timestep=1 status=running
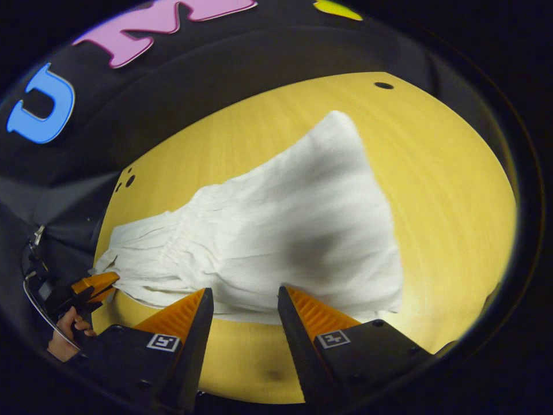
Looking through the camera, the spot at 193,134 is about 0.451 m away.
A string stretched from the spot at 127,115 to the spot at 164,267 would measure 0.471 m.
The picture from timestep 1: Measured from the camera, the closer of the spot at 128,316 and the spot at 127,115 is the spot at 128,316.
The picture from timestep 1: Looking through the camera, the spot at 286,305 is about 0.116 m away.
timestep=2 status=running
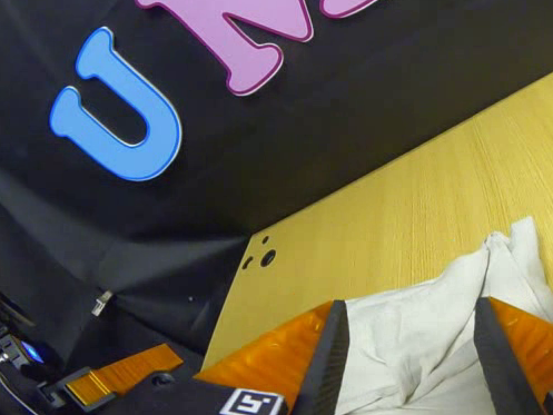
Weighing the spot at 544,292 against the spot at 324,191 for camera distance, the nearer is the spot at 544,292.
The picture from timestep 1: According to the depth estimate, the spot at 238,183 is 0.268 m from the camera.
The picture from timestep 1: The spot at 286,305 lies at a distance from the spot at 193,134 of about 0.519 m.
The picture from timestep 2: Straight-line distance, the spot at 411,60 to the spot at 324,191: 0.386 m.
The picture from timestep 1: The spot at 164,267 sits 0.240 m from the camera.
